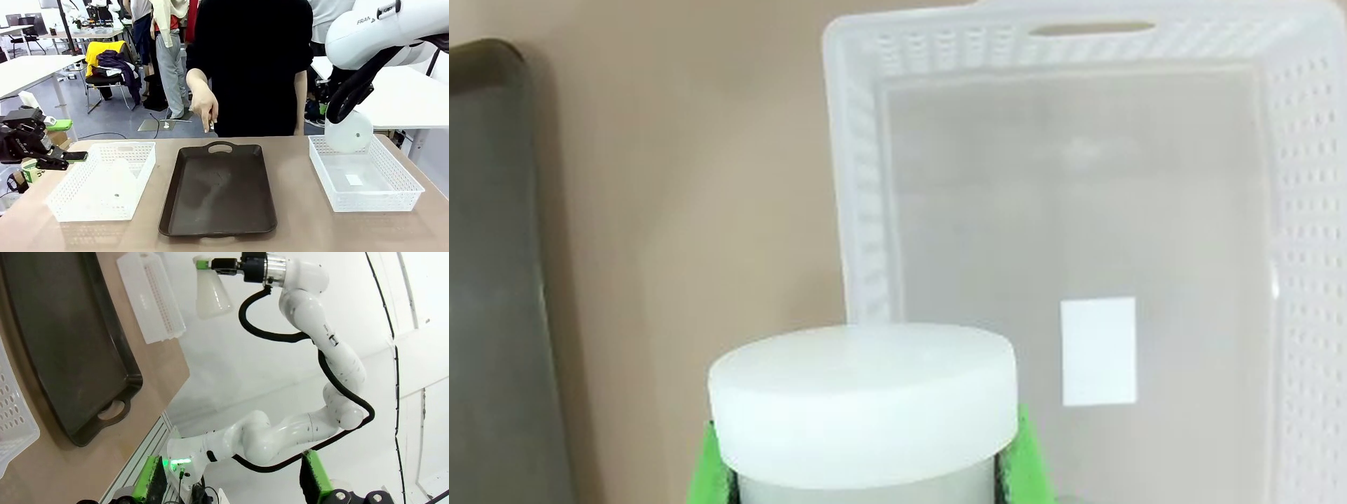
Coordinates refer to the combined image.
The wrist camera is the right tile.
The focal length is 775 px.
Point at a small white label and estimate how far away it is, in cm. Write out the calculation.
Pixel: (1100, 350)
Opposite edges: (1098, 299), (1098, 405)
Apparent size = 405 - 299 = 106 px
Real size ≈ 5.1 cm
Distance from the camera = focal length · real size / apparent size = 775 · 5.1 / 106 = 37.3 cm
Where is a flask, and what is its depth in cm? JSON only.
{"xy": [858, 416], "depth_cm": 11.7}
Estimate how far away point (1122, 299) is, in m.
0.353
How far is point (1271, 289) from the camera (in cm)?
34.4
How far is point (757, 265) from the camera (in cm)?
37.1
